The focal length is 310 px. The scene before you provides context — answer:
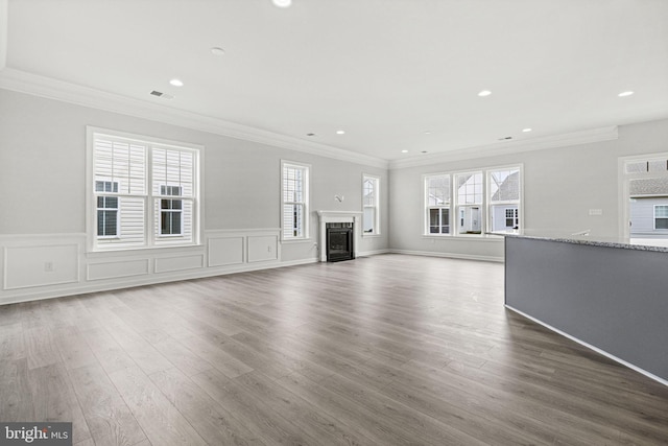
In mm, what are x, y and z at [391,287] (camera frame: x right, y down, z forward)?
(905, 1011, 4844)

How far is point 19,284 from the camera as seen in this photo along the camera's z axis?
4016 mm

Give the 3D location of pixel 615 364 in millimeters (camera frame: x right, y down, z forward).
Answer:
(2067, 1035, 2277)

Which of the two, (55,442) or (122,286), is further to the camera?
(122,286)

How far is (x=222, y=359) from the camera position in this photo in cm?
236

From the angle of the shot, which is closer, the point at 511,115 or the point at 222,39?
the point at 222,39

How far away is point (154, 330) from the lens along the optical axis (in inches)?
118

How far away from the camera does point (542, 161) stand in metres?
7.09

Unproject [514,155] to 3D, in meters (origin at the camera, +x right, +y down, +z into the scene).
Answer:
(4.35, -1.64, 7.49)

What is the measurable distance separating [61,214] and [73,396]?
3.48 m

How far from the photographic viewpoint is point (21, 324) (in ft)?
10.4

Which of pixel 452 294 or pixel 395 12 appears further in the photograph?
pixel 452 294

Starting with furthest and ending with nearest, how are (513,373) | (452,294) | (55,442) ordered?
(452,294) → (513,373) → (55,442)

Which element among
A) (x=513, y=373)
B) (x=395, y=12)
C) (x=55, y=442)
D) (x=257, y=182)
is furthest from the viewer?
(x=257, y=182)

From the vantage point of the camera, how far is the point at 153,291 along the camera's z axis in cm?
459

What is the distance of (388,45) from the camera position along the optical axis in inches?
129

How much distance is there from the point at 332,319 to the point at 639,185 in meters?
6.77

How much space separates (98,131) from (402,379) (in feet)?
17.3

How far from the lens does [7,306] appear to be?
3.83m

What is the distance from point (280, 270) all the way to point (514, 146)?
20.4 feet

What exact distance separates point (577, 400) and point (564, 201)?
6364 mm

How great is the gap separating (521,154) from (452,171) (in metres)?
1.68

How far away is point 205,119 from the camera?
5.65 metres
